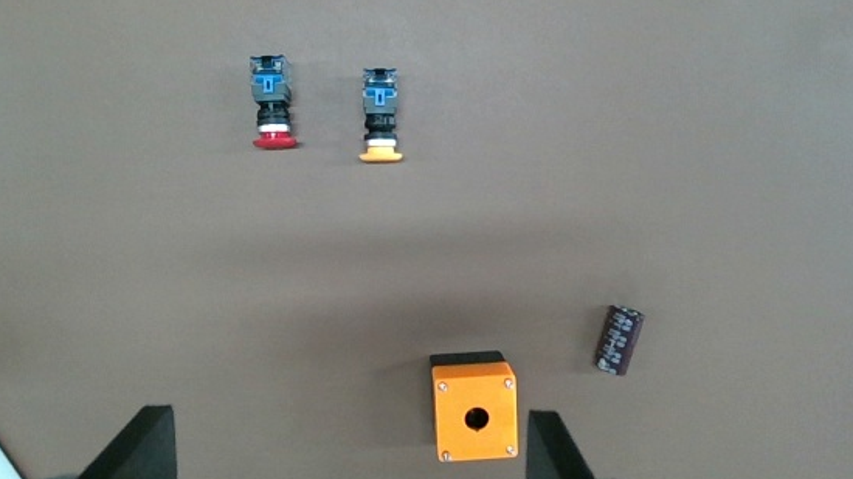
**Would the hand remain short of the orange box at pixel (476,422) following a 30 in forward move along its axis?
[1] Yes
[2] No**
2

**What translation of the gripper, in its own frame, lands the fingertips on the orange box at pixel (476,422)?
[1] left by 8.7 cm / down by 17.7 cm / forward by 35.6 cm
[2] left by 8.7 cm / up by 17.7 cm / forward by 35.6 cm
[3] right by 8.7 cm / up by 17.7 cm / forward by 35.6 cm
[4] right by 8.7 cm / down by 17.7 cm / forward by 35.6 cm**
4

